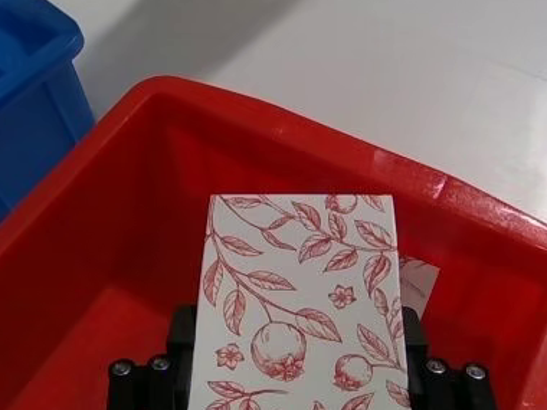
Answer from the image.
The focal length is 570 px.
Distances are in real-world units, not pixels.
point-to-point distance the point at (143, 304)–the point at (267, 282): 11.3 cm
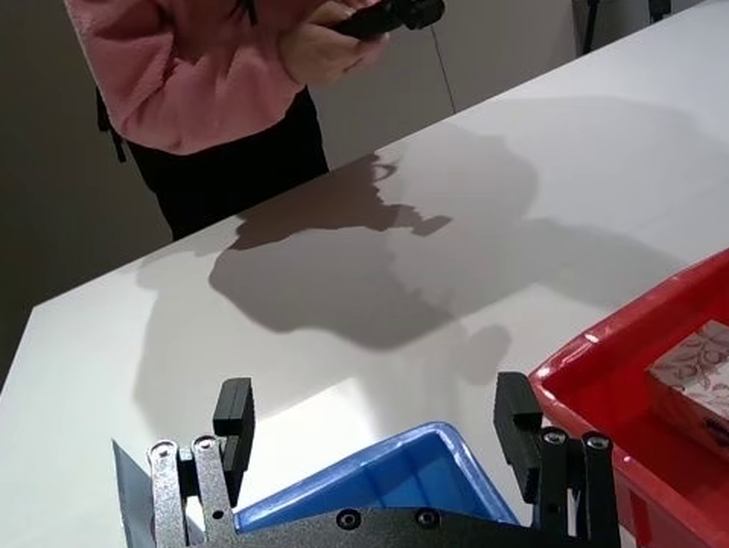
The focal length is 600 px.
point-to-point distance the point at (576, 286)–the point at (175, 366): 39.0 cm
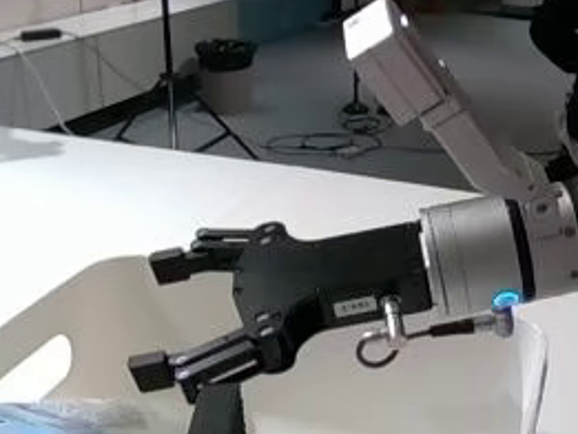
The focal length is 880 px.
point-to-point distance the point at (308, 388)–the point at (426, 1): 544.0 cm
